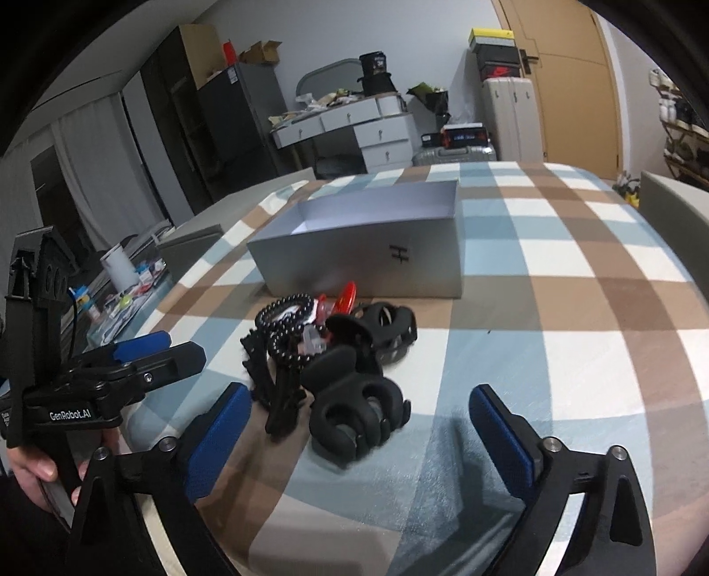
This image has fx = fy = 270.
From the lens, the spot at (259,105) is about sixty-one inches away.
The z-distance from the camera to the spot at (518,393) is five inches.
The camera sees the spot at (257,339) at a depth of eight inches.
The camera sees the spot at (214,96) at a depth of fifty-six inches.
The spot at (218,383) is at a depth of seven inches.
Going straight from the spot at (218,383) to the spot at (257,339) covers two inches.
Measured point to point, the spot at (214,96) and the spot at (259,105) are seventeen inches apart.
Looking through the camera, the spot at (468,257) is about nine inches away.
